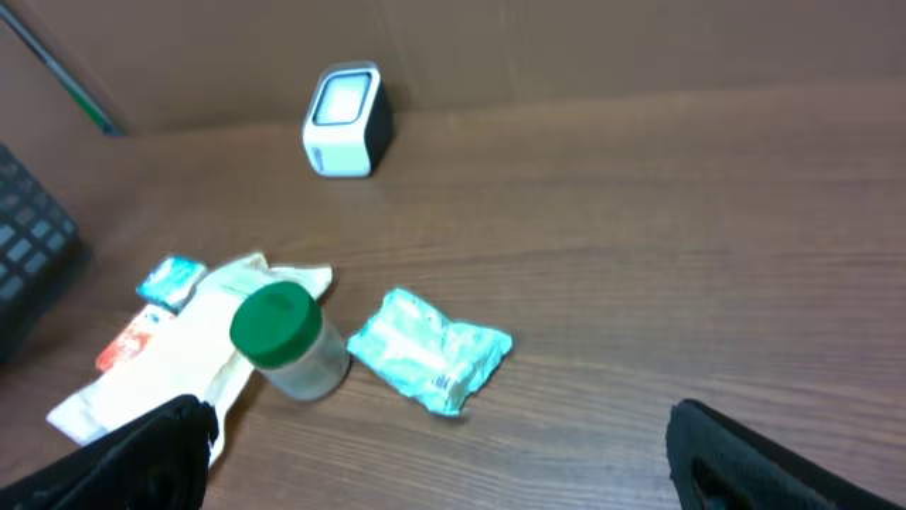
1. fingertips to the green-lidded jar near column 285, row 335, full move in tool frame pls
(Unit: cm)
11.9 to the left, then 11.9 down, then 20.2 forward
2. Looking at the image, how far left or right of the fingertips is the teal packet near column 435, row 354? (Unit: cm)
1.2 to the left
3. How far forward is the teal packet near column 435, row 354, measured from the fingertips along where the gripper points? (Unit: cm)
22.2
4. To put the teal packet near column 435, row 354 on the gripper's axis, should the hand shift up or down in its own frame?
down
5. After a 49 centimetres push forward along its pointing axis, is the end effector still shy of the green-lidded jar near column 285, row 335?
nope
